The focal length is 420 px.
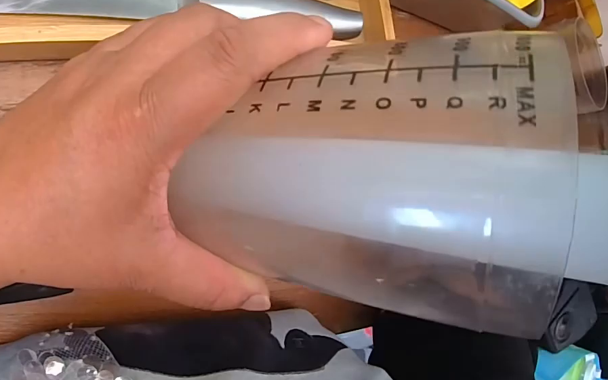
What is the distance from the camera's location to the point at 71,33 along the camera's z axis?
186mm

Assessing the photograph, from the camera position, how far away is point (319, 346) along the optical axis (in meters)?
0.22

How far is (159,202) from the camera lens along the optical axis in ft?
0.43

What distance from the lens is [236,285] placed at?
0.14 meters

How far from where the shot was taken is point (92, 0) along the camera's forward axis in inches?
8.23

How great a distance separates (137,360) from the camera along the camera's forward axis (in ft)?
0.60
